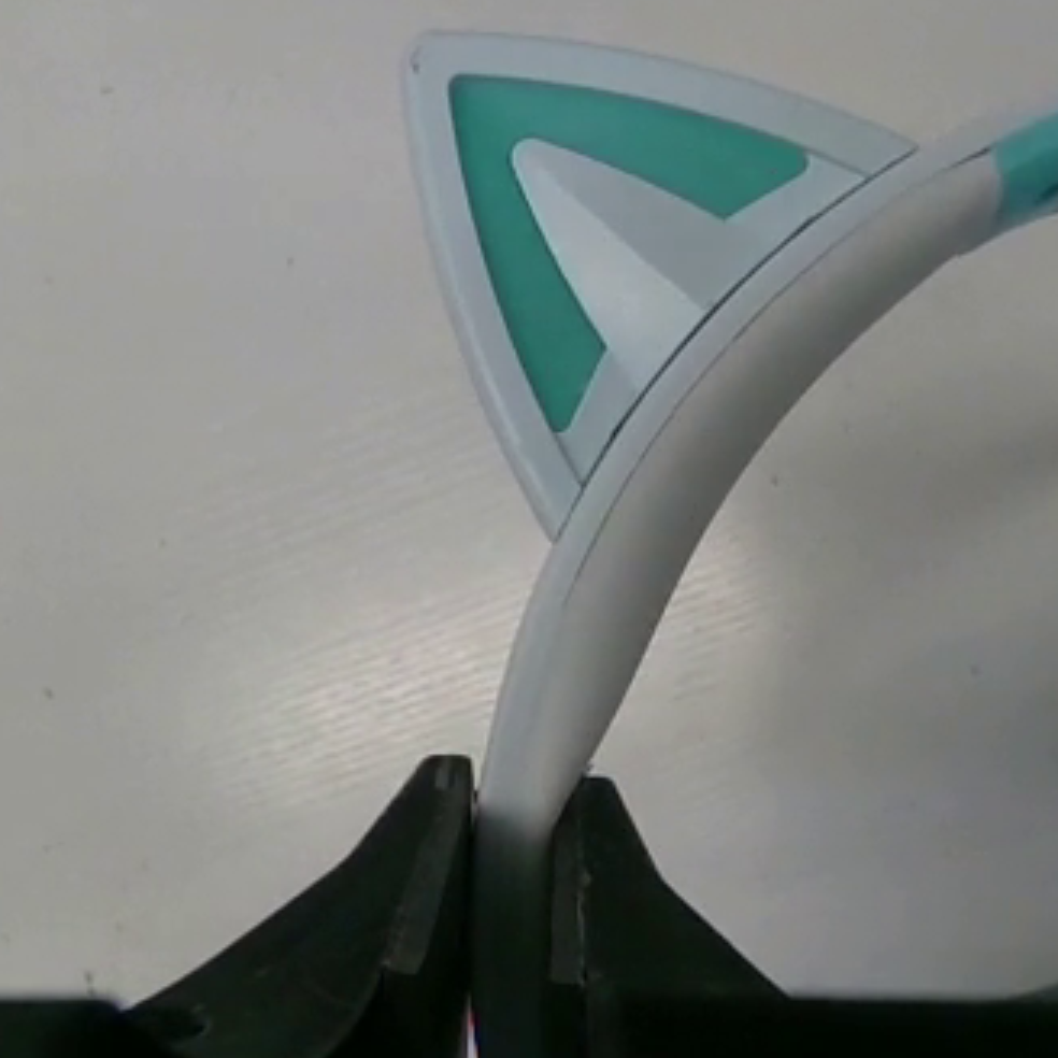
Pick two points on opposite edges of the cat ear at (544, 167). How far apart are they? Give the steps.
True span ~ 4.1 cm
Edges: (415, 48), (704, 316)
Apparent span = sqrt((704 - 415)**2 + (316 - 48)**2) = 394 px
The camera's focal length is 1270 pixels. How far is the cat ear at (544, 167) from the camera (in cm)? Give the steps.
Depth = focal length * true span / apparent span = 1270 * 4.1 / 394 = 13.2 cm
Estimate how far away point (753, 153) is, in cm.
12.7
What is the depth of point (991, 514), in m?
0.327
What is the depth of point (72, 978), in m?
0.380
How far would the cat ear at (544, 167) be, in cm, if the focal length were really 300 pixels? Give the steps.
Depth = focal length * true span / apparent span = 300 * 4.1 / 394 = 3.1 cm
